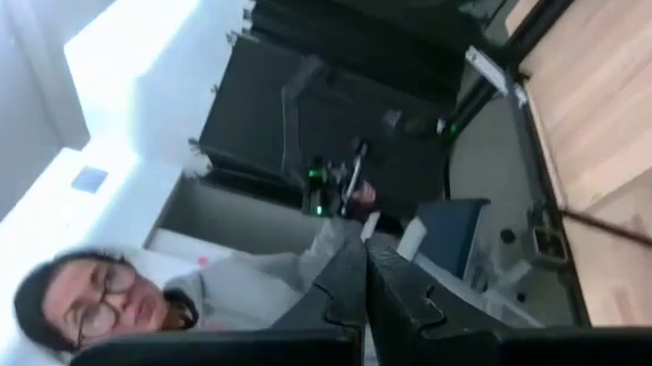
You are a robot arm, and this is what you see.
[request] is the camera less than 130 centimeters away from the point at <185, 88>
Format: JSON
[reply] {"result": false}
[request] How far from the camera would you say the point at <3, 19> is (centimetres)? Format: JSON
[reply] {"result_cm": 226}
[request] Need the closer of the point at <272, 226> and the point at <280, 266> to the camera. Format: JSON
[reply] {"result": "point at <280, 266>"}
